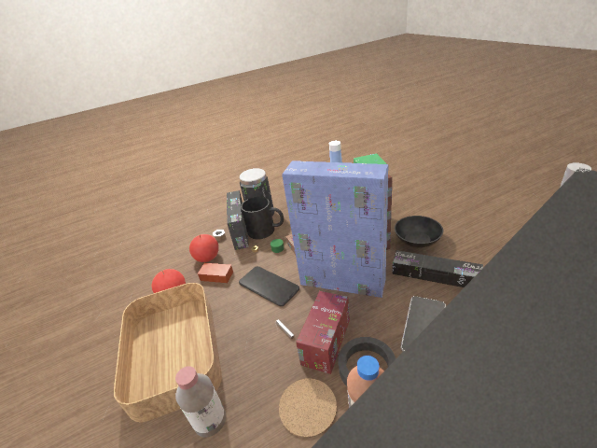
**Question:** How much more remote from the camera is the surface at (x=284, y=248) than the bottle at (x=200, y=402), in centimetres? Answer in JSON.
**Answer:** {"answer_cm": 42.5}

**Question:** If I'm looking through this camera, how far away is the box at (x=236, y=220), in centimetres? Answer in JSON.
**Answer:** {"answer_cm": 93.0}

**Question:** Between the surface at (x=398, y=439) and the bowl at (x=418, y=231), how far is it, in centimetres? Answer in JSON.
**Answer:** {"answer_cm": 81.4}

